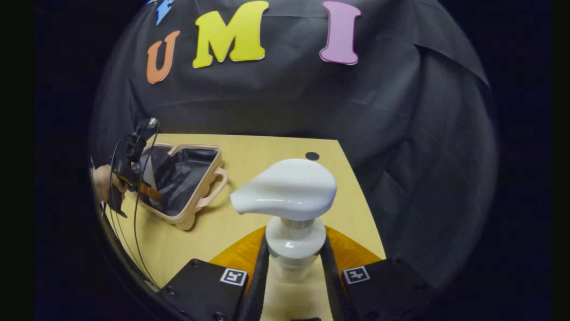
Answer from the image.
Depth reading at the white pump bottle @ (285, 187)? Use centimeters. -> 8cm
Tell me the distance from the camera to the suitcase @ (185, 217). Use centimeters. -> 34cm
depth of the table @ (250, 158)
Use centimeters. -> 65cm
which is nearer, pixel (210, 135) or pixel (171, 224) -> Pixel (171, 224)
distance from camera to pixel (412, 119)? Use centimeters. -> 73cm
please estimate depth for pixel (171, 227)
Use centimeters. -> 36cm
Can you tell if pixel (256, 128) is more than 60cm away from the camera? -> Yes
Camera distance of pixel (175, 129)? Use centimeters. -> 79cm
